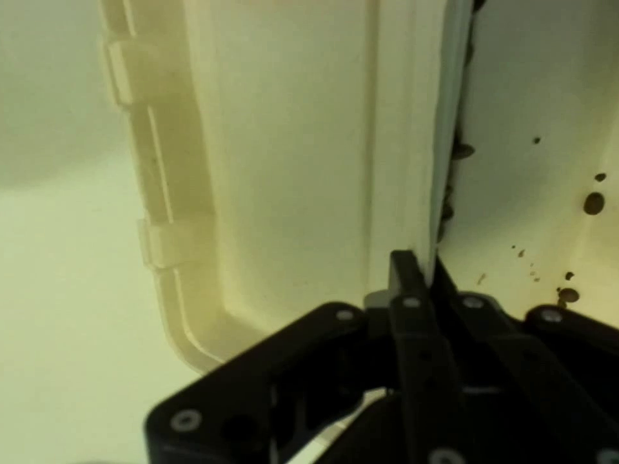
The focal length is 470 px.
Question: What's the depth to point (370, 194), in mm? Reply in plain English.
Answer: About 198 mm from the camera.

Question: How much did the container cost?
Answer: Can't tell from the photo.

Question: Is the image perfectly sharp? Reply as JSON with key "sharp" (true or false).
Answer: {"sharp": false}

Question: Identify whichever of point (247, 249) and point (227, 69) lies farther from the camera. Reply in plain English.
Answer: Point (247, 249) is further away.

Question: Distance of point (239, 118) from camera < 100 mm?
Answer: no

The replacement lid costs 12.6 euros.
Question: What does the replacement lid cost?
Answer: The replacement lid costs 12.6 euros.

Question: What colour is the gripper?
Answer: The gripper is black.

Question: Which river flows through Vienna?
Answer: The Danube

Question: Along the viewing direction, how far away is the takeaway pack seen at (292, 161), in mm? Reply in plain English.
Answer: Estimated at 211 mm.

